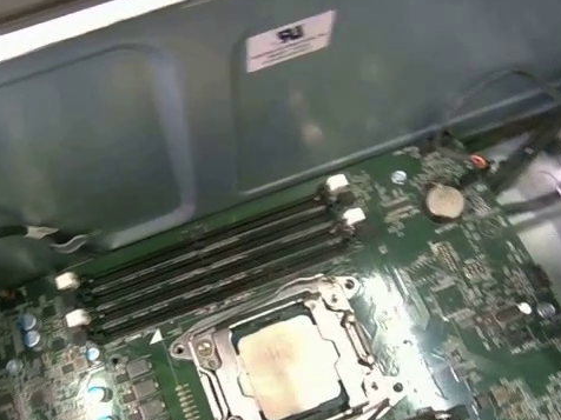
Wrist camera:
(1) How long is the white printed tag at (295, 39) in reality?
Solution: Approximately 31 millimeters.
(2) Where along the depth axis is the motherboard at (365, 297), counting from the camera?
Solution: Approximately 244 millimeters.
(3) How far is the white printed tag at (295, 39) from me, looking through this camera?
Solution: Approximately 156 millimeters.
